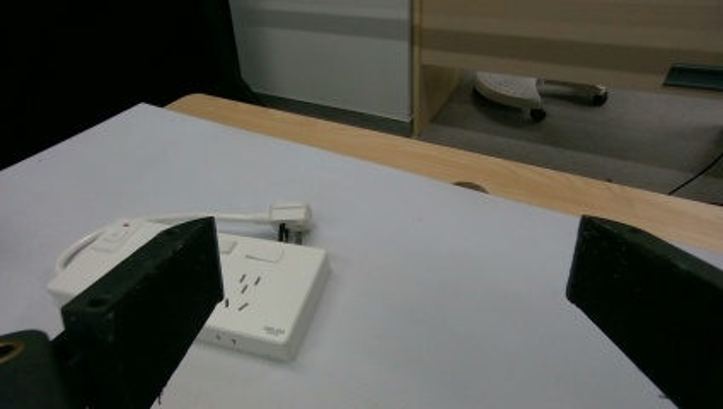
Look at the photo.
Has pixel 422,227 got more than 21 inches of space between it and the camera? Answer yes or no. no
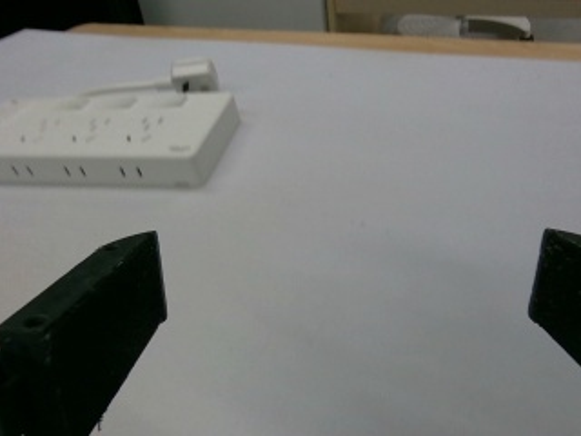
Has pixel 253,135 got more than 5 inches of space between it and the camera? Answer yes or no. yes
